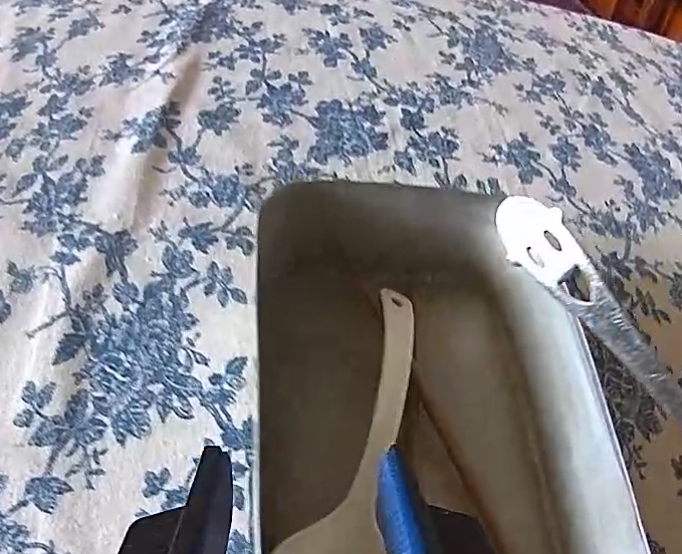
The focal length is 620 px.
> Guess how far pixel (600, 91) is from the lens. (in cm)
About 48.1 centimetres
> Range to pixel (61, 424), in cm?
About 21.8 centimetres
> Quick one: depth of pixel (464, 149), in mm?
About 381 millimetres
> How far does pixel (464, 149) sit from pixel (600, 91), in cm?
About 19.3 centimetres
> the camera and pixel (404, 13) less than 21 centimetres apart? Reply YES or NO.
NO
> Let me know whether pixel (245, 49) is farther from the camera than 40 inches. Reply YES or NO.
NO
